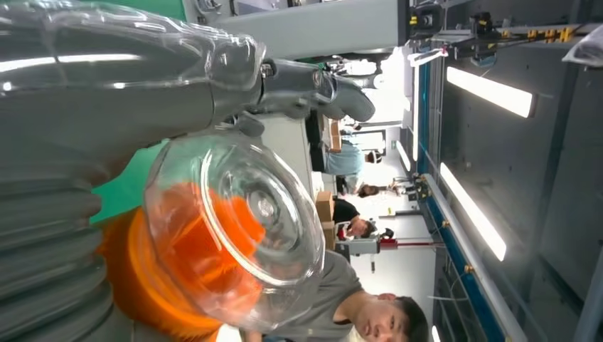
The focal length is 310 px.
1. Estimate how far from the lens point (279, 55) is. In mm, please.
1366
